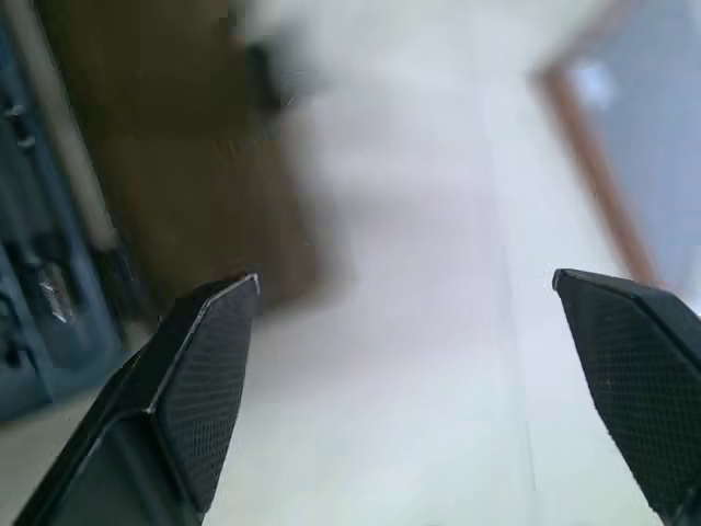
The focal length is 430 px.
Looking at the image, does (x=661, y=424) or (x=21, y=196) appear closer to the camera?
(x=661, y=424)

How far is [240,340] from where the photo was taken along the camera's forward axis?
89mm

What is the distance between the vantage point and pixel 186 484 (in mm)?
63

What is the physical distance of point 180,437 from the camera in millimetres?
61

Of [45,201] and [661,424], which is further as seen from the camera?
[45,201]

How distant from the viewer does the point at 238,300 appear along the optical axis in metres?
0.09

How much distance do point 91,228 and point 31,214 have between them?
0.02m

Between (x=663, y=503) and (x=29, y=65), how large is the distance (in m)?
0.22

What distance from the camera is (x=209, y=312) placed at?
0.07 m

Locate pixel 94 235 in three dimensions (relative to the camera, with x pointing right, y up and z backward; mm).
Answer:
(-98, 11, -167)

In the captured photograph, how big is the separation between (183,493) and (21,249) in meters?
0.13

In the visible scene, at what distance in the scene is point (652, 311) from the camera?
7.0 centimetres

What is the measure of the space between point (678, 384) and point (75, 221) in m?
0.19

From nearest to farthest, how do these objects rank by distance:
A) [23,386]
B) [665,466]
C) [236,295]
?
[665,466]
[236,295]
[23,386]

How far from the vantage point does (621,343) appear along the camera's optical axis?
0.08 metres

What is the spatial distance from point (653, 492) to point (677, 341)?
25 mm

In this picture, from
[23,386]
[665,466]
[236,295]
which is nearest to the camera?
[665,466]

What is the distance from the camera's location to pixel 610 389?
0.08 metres

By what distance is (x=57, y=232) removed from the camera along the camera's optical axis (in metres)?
0.16

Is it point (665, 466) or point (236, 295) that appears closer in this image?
point (665, 466)

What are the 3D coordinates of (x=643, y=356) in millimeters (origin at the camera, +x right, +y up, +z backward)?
(48, -15, -70)

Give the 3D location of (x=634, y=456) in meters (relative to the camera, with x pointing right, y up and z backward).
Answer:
(0.049, -0.033, -0.073)

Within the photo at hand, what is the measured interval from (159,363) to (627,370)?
0.08 m
